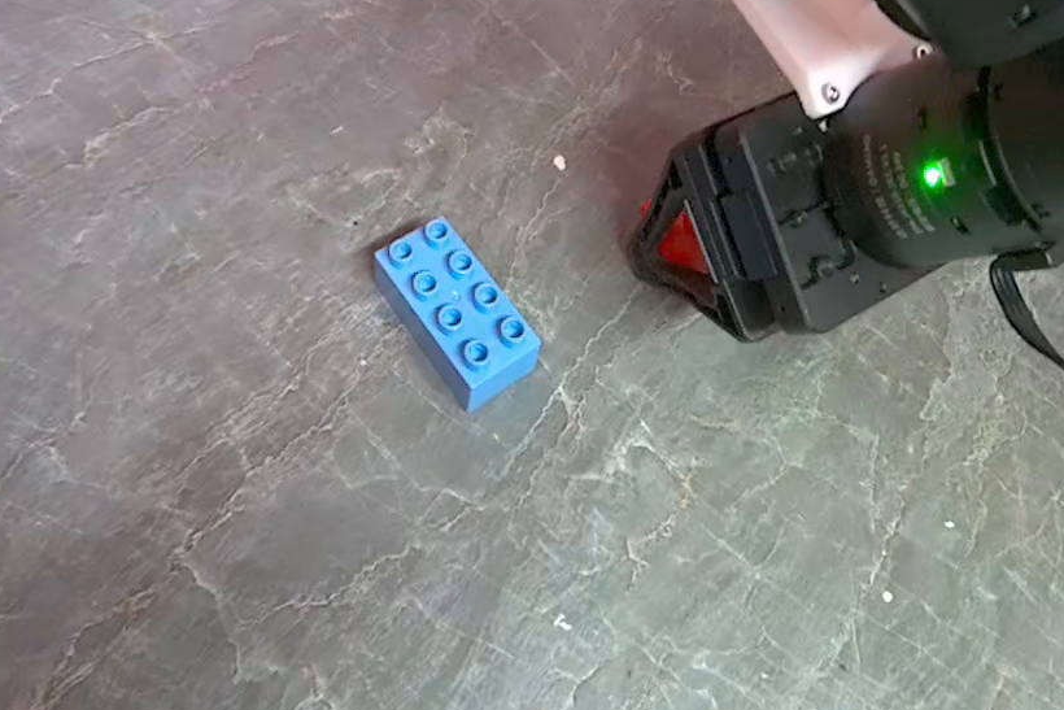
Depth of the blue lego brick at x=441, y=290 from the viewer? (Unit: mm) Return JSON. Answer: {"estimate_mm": 321}
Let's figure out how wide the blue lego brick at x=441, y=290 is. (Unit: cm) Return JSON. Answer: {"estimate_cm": 3.5}
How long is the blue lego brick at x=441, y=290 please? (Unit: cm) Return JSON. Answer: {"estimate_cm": 6.5}
